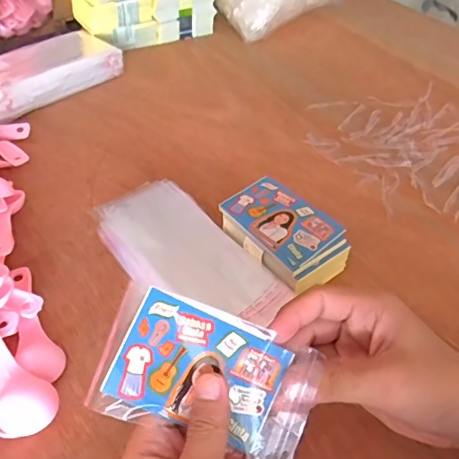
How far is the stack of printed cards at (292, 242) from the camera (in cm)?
39.9
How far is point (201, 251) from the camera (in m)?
0.383
